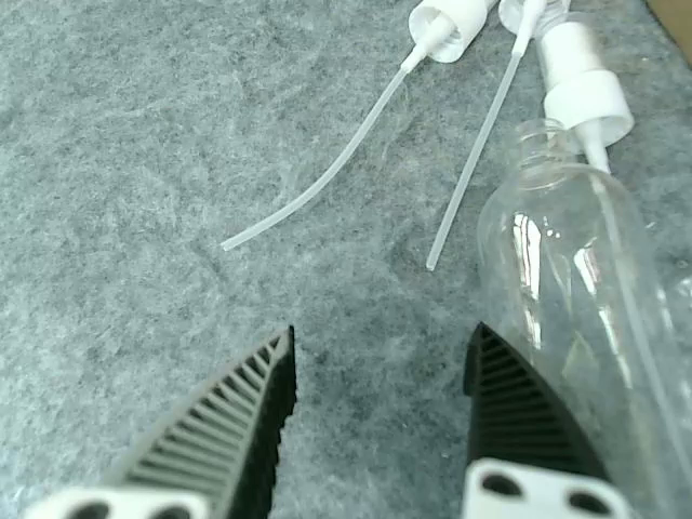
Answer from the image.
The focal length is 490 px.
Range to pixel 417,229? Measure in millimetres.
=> approx. 161 millimetres
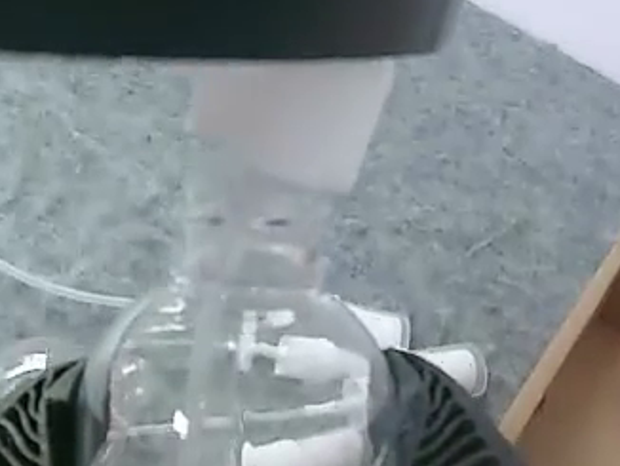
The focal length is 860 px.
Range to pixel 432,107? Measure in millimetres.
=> approx. 395 millimetres
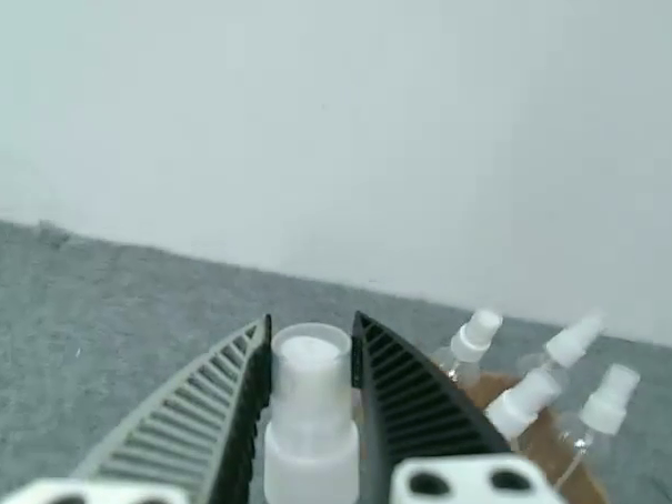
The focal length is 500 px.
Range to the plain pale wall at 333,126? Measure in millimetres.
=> approx. 461 millimetres
